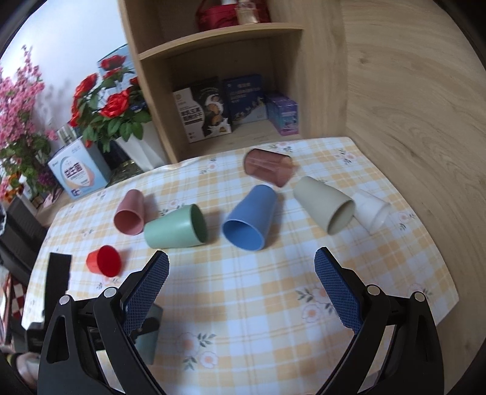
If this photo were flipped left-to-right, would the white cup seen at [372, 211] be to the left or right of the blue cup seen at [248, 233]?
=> left
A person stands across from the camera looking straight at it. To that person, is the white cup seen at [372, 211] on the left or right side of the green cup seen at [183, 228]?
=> left
